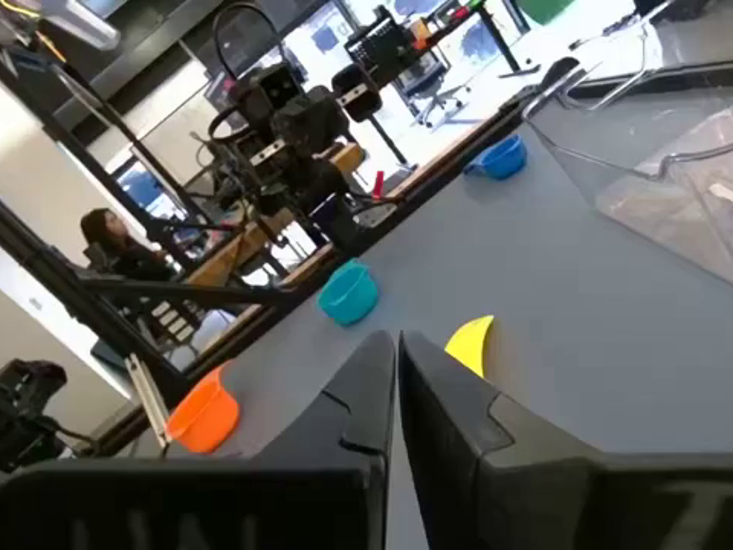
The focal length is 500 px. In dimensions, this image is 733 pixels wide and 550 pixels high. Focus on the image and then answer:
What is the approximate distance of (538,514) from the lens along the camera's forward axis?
48 millimetres

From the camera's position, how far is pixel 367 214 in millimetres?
751

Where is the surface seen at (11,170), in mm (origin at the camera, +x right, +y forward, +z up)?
(-1967, 2719, 580)

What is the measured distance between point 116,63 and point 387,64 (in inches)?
60.36

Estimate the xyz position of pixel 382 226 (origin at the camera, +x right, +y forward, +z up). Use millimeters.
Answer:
(22, 723, 69)

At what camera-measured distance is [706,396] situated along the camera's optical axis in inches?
9.49

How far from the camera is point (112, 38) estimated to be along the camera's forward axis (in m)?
2.35

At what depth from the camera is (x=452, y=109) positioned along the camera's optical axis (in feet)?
11.23

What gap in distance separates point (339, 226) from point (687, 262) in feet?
1.58

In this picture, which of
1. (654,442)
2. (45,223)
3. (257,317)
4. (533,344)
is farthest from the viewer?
(45,223)

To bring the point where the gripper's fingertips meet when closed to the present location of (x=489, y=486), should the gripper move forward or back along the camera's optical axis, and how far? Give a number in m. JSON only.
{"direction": "back", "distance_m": 0.050}

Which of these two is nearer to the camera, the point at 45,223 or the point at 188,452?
the point at 188,452

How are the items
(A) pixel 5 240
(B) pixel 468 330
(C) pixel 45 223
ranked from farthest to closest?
(C) pixel 45 223 → (A) pixel 5 240 → (B) pixel 468 330

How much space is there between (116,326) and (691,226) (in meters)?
0.69

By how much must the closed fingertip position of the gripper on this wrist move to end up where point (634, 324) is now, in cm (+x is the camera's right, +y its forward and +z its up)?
(15.2, 19.4, -1.1)

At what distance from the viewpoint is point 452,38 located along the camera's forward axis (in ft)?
11.01

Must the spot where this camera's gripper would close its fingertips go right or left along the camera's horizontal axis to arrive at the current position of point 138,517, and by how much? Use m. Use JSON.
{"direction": "left", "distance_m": 0.025}

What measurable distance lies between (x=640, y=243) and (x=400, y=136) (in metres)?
3.12

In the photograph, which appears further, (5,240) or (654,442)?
(5,240)

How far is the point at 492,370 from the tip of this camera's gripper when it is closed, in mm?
260

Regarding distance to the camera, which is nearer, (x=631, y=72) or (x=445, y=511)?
(x=445, y=511)

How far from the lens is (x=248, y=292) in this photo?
743 mm

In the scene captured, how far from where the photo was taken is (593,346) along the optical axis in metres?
0.31

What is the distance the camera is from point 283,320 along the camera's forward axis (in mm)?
729

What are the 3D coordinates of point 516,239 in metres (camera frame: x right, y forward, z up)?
(0.140, 0.473, 0.034)

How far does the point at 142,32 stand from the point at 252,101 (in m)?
2.66

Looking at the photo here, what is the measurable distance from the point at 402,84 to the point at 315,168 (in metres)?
2.86
